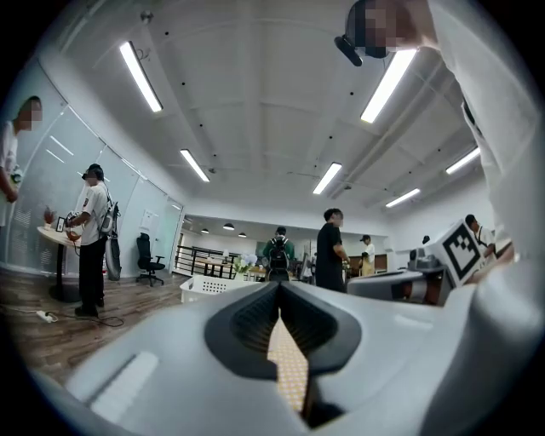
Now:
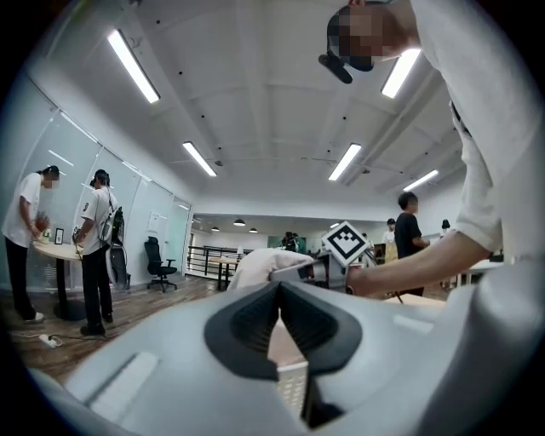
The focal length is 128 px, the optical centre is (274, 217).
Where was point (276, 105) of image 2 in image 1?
[268, 121]
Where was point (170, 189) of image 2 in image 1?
[165, 190]
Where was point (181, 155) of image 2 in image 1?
[178, 160]
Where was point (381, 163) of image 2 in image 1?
[364, 180]
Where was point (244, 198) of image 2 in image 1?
[234, 204]
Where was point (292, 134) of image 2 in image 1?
[282, 149]
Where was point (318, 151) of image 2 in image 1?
[305, 165]
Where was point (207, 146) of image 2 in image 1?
[203, 153]
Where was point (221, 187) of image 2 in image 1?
[213, 192]
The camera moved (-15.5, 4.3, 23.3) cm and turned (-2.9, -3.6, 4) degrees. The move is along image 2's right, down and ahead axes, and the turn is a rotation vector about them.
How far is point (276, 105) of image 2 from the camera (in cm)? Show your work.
Match in image 1: (268, 121)
Lens distortion: too large to triangulate
Estimated depth ≈ 197.5 cm
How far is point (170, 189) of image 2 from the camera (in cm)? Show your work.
Match in image 1: (165, 190)
Lens distortion: too large to triangulate
Estimated depth ≈ 275.4 cm
